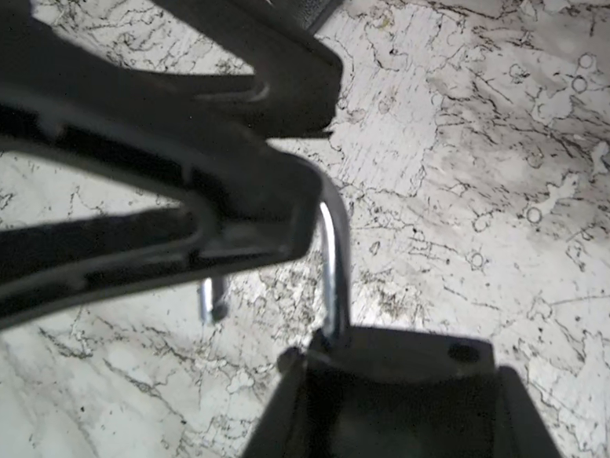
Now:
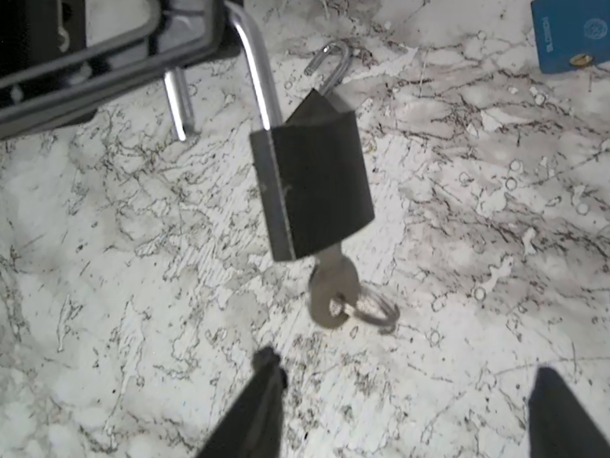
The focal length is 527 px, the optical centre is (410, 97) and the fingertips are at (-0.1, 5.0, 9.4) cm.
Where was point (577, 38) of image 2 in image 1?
out of view
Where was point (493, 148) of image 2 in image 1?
[557, 35]
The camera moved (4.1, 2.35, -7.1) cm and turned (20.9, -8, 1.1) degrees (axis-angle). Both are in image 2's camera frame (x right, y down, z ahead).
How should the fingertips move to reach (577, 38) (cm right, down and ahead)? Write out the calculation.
In image 1: out of view, so can't triangulate
Depth ≈ 23.7 cm
Right of the camera ≈ 7.5 cm
Down from the camera ≈ -2.5 cm
From the fingertips = (right, down, depth) - fingertips = (7.5, -2.5, 23.7) - (-0.1, 5.0, 9.4) = (7.6, -7.5, 14.3) cm
Between the fingers? no
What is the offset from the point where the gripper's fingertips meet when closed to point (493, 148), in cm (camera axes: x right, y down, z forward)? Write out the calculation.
In image 1: (557, 35)
Lens distortion: small
Without the rotation = (557, 35) rotated by (-20.9, 8, -1.1) degrees = (646, 229)
Parallax in x = 646 - 493 = 153 px
Pixels from centre = 646 - 410 = 236 px
Depth = (focal length · move right - pixels from centre · move ahead) / parallax = (527 · 4.1 - 236 · (-7.1)) / 153 = (2160.7 - (-1675.6)) / 153 = 3836.3 / 153 = 25.1 cm
Right of the camera = (x - centre x) · depth / focal length = (493 - 410) · 25.1 / 527 = 4.0 cm
Down from the camera = (y - centre y) · depth / focal length = (148 - 97) · 25.1 / 527 = 2.4 cm
From the fingertips = (right, down, depth) - fingertips = (4.0, 2.4, 25.1) - (-0.1, 5.0, 9.4) = (4.1, -2.6, 15.7) cm
Between the fingers? no
